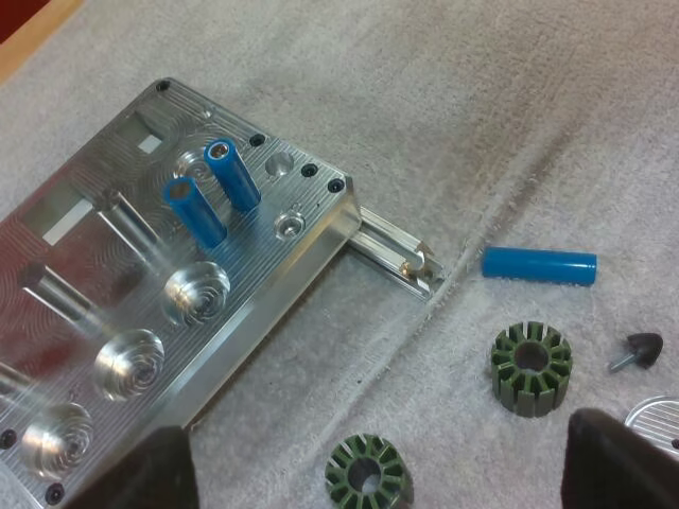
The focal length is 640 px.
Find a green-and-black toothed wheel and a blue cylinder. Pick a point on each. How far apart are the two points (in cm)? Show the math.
Green-and-black toothed wheel: pixel (532, 361), depth: about 33.9 cm
Blue cylinder: pixel (223, 158), depth: about 35.2 cm
Offset in the image plane: about 19.6 cm
Depth offset = 35.2 - 33.9 = 1.3 cm
Total distance = sqrt(offset in the image plane^2 + depth offset^2) = sqrt(19.6^2 + 1.3^2) = 19.6 cm
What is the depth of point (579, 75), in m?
0.466
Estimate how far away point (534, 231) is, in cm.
41.2
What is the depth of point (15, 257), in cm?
40.6
